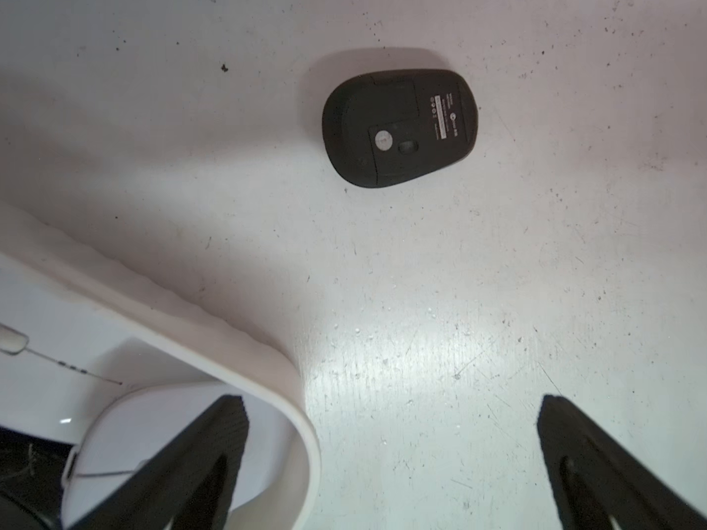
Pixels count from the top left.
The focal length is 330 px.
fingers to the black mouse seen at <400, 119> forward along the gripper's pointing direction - 13.0 centimeters
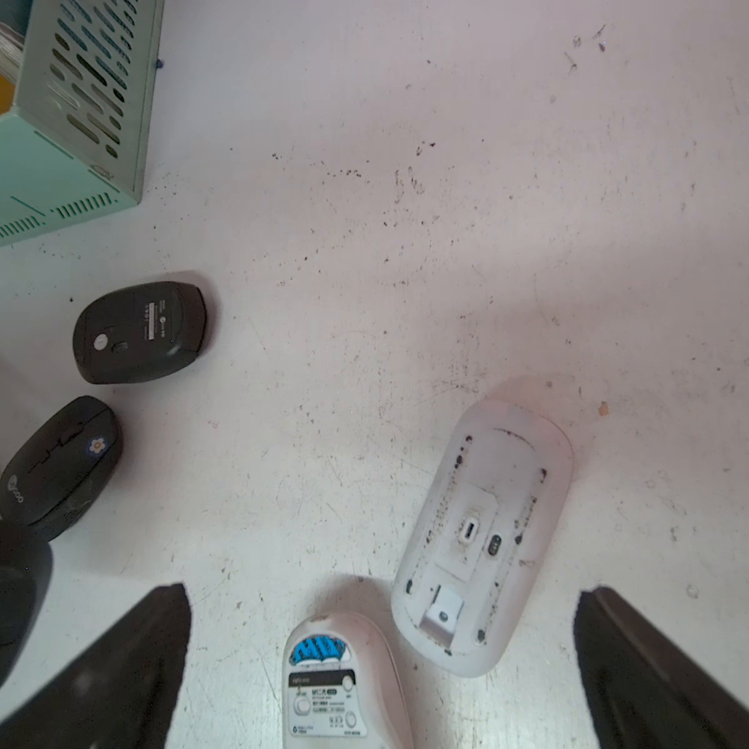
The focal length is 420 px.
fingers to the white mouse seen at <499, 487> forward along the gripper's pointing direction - 8.0 centimeters
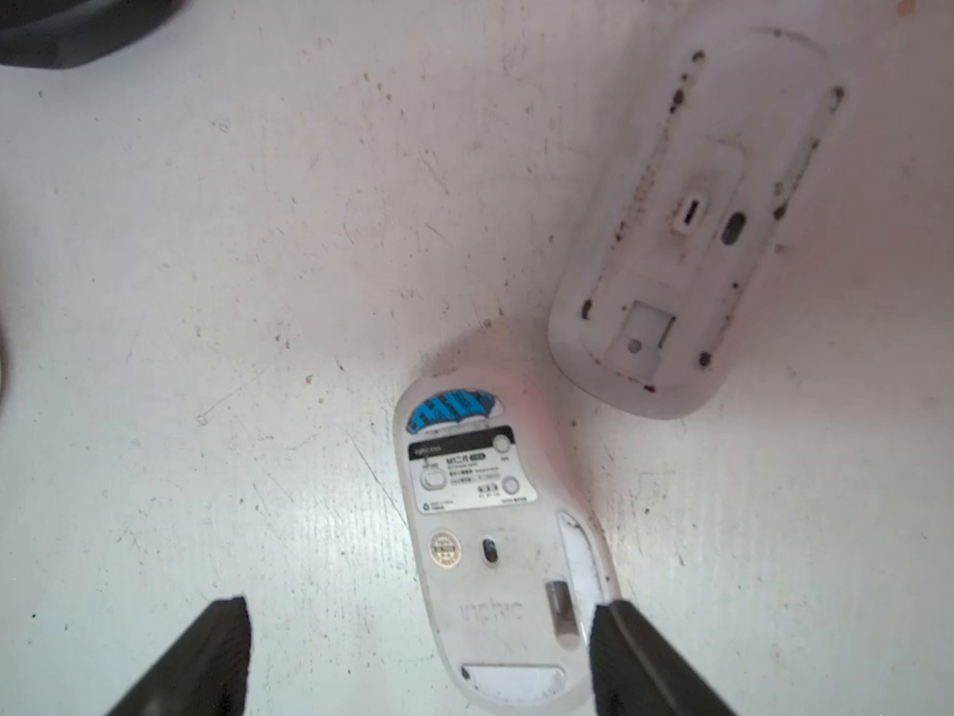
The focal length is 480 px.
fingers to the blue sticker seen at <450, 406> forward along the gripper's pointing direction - 7.0 centimeters
